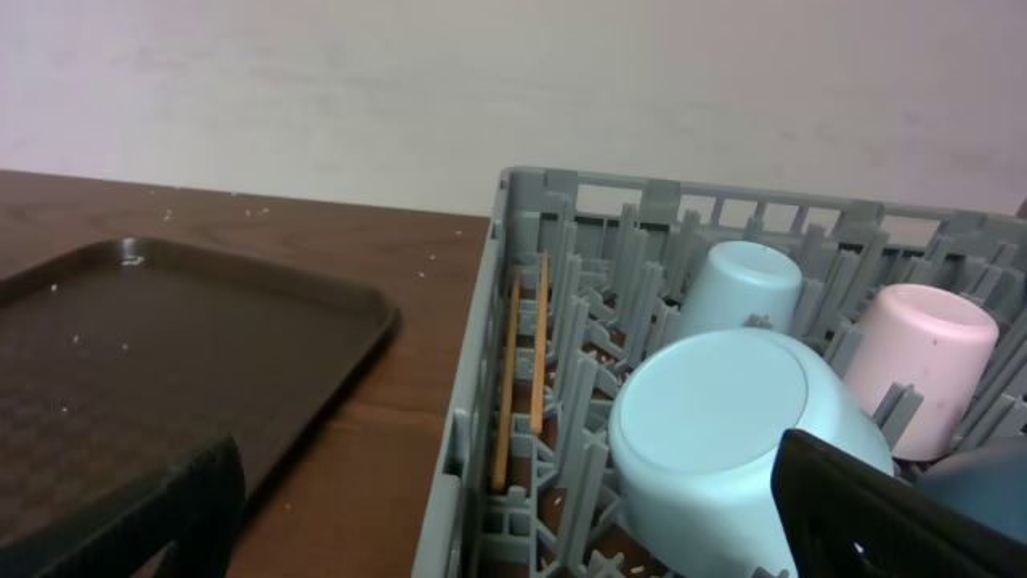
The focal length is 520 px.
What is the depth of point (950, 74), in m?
0.523
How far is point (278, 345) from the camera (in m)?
0.385
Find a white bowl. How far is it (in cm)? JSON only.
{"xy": [738, 442], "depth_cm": 20.4}
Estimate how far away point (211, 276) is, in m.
0.458
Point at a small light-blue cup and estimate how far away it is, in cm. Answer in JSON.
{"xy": [742, 289], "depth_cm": 30.9}
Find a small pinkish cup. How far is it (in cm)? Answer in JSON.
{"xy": [941, 362], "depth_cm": 27.6}
